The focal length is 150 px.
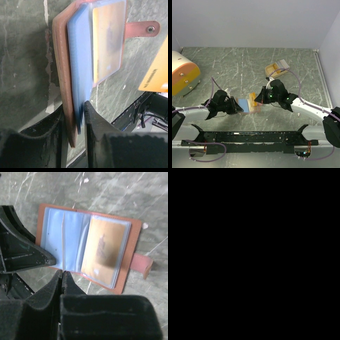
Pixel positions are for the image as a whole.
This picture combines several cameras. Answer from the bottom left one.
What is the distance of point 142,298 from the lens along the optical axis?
0.036 meters

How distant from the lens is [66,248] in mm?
246

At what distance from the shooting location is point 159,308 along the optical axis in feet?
0.638

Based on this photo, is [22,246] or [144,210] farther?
[22,246]

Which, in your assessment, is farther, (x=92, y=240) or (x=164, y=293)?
(x=92, y=240)

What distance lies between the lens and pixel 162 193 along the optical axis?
17.7cm

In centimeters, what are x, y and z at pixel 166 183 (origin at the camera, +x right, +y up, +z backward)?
(9.0, 8.0, -17.5)

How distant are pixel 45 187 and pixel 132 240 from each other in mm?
195

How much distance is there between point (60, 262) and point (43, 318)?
0.676ft

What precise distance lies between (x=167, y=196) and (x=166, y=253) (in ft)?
0.210

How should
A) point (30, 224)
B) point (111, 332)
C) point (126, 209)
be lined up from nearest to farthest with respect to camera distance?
1. point (111, 332)
2. point (126, 209)
3. point (30, 224)

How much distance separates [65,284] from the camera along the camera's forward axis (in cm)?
10.5

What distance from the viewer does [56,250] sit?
248mm

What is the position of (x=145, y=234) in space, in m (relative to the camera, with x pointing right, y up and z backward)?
(0.075, 0.027, -0.194)

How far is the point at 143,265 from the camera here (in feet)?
0.653

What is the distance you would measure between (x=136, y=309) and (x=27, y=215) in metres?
0.341

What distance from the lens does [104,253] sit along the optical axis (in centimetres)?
22.5
